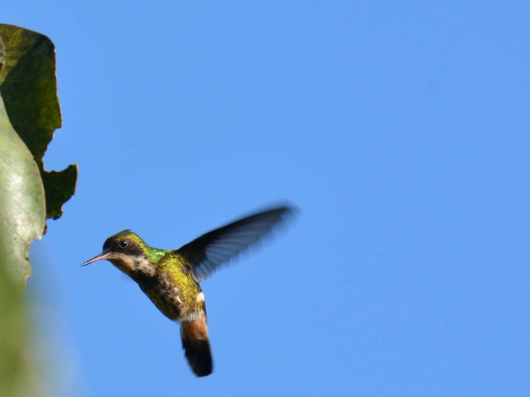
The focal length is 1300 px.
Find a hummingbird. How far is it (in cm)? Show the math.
Pixel: (186, 274)
Edges: (150, 299), (289, 207)
Size in pixels = √((289 - 150)² + (299 - 207)²) = 167 px
True size ≈ 6.7 cm
Distance from the camera = focal length × true size / size in pixels = 1300 × 6.7 / 167 = 52.2 cm
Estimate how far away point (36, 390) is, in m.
0.21
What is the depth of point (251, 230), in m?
0.51
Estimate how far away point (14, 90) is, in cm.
33.1
